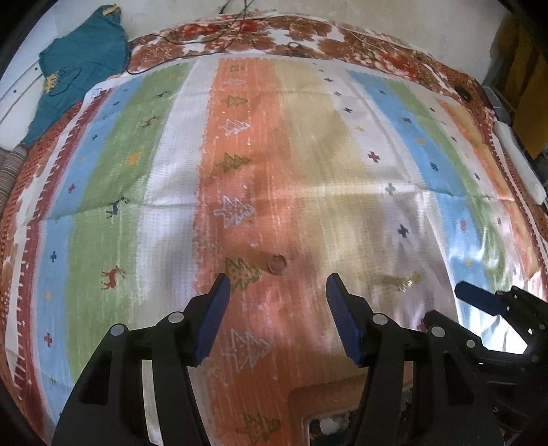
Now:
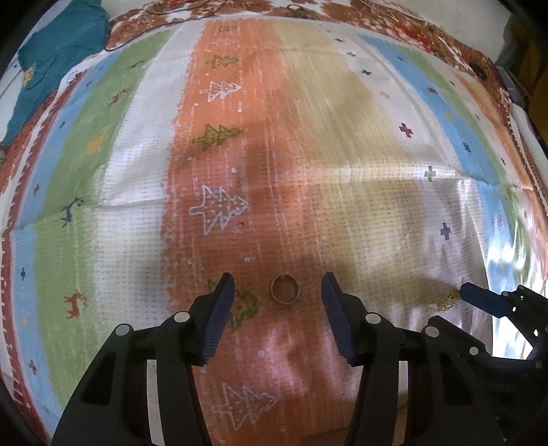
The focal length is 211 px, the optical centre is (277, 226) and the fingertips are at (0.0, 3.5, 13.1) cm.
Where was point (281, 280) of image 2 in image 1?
[275, 258]
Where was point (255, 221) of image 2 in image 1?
[259, 220]
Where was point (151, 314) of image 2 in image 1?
[183, 280]
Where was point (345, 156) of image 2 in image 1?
[322, 178]
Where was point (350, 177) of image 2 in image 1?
[325, 193]
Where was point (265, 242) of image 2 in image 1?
[265, 234]
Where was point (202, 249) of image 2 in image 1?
[222, 237]
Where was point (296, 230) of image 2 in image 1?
[286, 227]
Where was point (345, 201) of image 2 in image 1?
[320, 209]
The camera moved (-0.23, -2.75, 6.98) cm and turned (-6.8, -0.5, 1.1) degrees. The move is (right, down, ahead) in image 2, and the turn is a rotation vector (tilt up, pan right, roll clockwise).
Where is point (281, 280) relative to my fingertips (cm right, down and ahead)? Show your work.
In image 1: (275, 258)
Lens distortion: small
Without the rotation = (275, 258) rotated by (6.8, 0.5, -1.1) degrees = (277, 233)
Parallax in y = 233 − 280 = -47 px
Pixels from centre = 233 − 226 = 7 px
Depth = (focal length × move down − pixels from centre × move ahead) ÷ parallax = (211 × (-2.75) − 7 × 6.98) ÷ (-47) = (-580.25 − 48.86) ÷ (-47) = -629.11 ÷ (-47) = 13.4 cm
Right of the camera = (x − centre x) × depth ÷ focal length = (281 − 277) × 13.4 ÷ 211 = 0.3 cm
Down from the camera = (y − centre y) × depth ÷ focal length = (280 − 226) × 13.4 ÷ 211 = 3.4 cm
Offset = (right, down, depth) − fingertips = (0.3, 3.4, 13.4) − (0.0, 3.5, 13.1) = (0.3, -0.1, 0.3) cm
Between the fingers? yes
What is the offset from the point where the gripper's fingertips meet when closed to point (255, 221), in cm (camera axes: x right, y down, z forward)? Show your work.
In image 1: (259, 220)
Lens distortion: small
Without the rotation = (259, 220) rotated by (6.8, 0.5, -1.1) degrees = (260, 195)
Parallax in y = 195 − 221 = -26 px
Pixels from centre = 195 − 226 = -31 px
Depth = (focal length × move down − pixels from centre × move ahead) ÷ parallax = (211 × (-2.75) − (-31) × 6.98) ÷ (-26) = (-580.25 − (-216.38)) ÷ (-26) = -363.87 ÷ (-26) = 14.0 cm
Right of the camera = (x − centre x) × depth ÷ focal length = (255 − 277) × 14.0 ÷ 211 = -1.5 cm
Down from the camera = (y − centre y) × depth ÷ focal length = (221 − 226) × 14.0 ÷ 211 = -0.3 cm
Offset = (right, down, depth) − fingertips = (-1.5, -0.3, 14.0) − (0.0, 3.5, 13.1) = (-1.5, -3.8, 0.9) cm
Between the fingers? no
